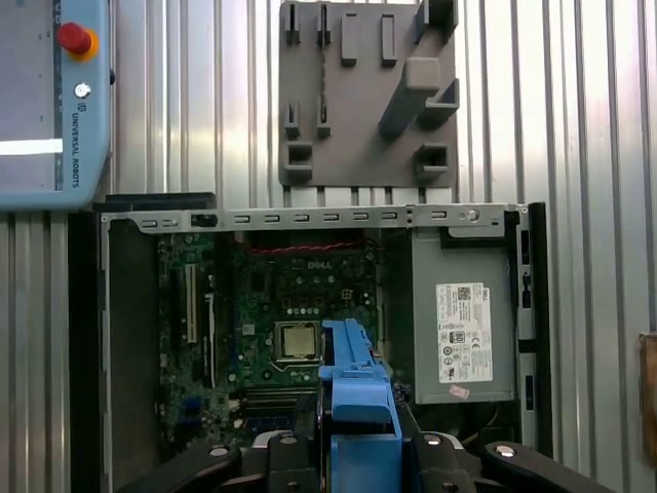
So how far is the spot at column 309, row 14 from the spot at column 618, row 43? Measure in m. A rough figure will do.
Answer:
0.38 metres
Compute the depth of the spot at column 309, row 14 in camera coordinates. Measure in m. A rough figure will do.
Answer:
0.47 metres
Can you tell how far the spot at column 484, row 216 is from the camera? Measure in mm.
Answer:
309 millimetres
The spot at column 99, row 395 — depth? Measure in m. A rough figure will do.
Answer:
0.30 metres
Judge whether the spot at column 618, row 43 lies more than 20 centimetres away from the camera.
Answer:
yes
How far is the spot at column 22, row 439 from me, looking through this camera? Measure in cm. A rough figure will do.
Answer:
46 centimetres
